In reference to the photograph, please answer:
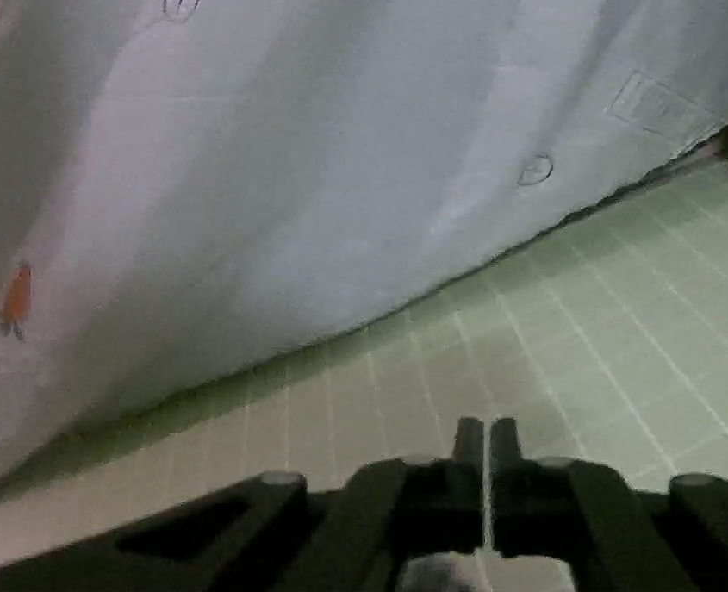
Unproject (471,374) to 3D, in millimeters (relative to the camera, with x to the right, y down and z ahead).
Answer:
(77, 57, 457)

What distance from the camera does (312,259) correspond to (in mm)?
538

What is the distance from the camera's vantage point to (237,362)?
576 millimetres

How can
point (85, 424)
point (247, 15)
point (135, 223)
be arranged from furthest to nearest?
point (85, 424), point (135, 223), point (247, 15)

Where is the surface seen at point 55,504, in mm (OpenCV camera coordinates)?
(-306, 198, 548)

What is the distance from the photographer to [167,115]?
452 millimetres

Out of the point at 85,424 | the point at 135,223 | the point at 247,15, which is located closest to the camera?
the point at 247,15

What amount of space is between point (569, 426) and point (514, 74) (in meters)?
0.264

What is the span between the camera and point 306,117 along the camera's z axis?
471mm

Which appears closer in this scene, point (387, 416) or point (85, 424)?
point (387, 416)

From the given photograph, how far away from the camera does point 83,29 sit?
410mm

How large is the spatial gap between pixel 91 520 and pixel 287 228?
0.308m

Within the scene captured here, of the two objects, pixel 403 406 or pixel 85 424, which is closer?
pixel 403 406

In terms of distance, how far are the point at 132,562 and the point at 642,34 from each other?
1.640 ft

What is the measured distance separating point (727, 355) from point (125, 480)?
49.4 centimetres

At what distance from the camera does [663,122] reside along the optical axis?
488 mm

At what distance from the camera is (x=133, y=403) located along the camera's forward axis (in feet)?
1.943

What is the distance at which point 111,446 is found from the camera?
0.585 metres

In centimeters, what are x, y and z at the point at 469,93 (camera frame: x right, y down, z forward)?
(7.8, -15.5, 46.8)

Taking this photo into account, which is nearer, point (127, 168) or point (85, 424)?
point (127, 168)

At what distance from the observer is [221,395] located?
577mm

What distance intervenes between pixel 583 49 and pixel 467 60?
9.1 cm

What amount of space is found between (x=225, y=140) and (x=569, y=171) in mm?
281
